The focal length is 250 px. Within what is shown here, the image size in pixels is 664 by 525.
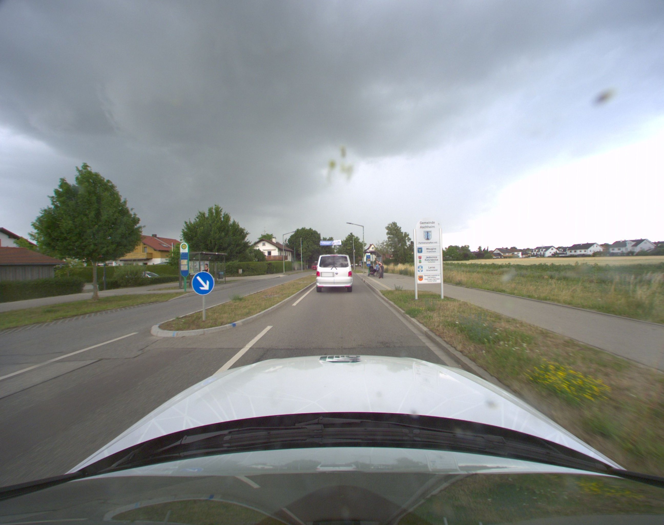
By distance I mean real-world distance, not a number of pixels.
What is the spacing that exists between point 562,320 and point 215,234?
2255 centimetres

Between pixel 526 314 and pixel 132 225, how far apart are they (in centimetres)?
1728

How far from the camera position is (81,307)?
38.4 feet

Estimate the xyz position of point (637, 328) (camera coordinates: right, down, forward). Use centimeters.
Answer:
(612, 135, 505)

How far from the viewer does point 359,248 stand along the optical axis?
55754 mm

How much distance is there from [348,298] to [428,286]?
6.33 m

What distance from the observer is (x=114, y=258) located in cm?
1328

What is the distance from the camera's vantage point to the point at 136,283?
20.5 meters

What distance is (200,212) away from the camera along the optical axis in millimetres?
22719

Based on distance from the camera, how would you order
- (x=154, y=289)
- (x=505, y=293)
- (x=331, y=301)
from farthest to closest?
(x=154, y=289)
(x=505, y=293)
(x=331, y=301)

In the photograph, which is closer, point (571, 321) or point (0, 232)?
point (571, 321)

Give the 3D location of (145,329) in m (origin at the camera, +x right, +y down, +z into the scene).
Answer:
(-4.65, 1.64, 6.05)

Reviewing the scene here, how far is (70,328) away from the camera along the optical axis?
6.69 metres

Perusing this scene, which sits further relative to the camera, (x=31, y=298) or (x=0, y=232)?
(x=0, y=232)

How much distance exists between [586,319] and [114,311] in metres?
14.9

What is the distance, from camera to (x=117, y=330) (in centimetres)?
615

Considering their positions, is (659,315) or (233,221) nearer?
(659,315)

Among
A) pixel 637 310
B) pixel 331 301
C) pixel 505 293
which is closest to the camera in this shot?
pixel 637 310

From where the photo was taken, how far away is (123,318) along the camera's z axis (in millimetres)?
7815

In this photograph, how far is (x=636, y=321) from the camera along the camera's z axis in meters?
5.63

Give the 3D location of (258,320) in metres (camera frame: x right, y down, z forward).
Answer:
(-2.11, 1.58, 6.67)

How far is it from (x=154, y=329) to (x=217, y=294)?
27.7 ft

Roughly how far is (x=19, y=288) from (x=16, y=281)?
0.63 metres
